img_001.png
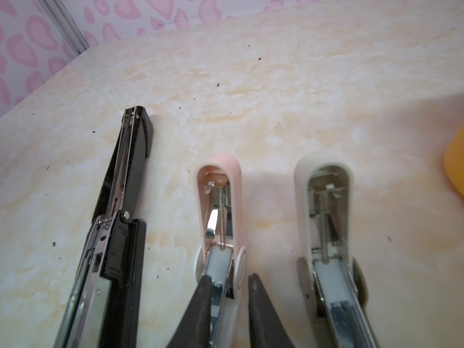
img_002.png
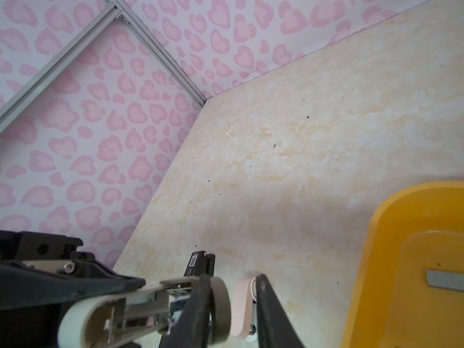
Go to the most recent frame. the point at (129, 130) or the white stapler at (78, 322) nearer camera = white stapler at (78, 322)
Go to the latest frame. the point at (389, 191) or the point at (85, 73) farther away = point at (85, 73)
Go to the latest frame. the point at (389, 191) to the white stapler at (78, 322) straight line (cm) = 30.0
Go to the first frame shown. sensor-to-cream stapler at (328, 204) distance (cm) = 9.0
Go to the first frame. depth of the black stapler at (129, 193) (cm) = 16.5
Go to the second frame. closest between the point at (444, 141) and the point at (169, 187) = point at (444, 141)
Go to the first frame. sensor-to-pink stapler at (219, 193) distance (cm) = 9.8
